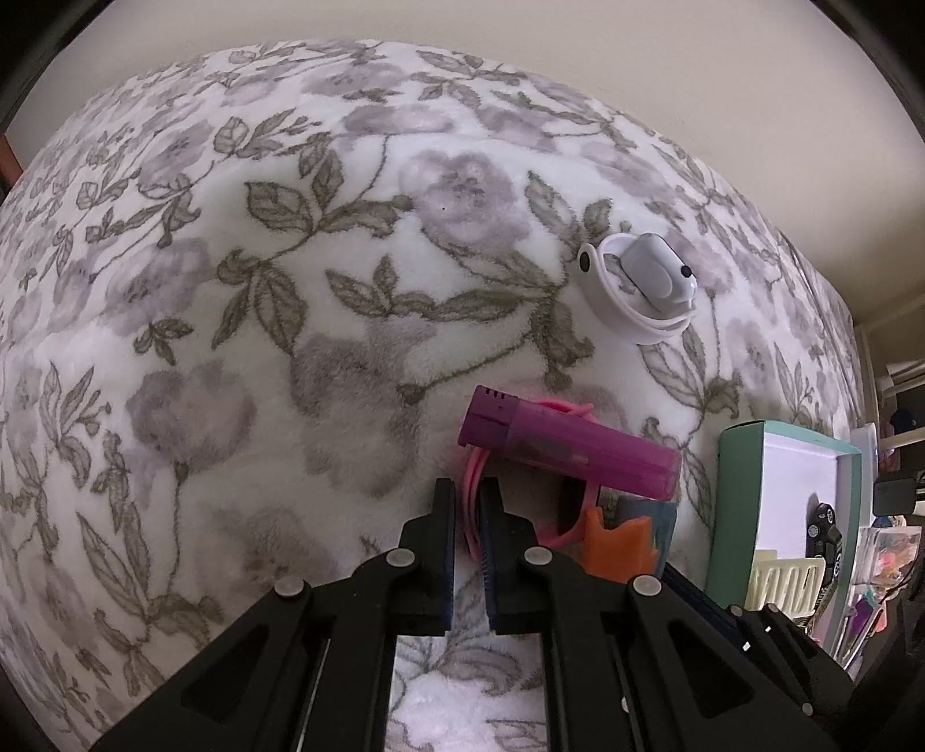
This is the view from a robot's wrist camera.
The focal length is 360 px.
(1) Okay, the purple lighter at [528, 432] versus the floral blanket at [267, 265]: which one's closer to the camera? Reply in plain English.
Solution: In the depth comparison of the purple lighter at [528, 432] and the floral blanket at [267, 265], the closer one is the purple lighter.
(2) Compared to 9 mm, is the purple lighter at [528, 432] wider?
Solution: Yes
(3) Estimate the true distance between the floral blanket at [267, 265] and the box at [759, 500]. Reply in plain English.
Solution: Between the floral blanket at [267, 265] and the box at [759, 500], the distance is 246 mm.
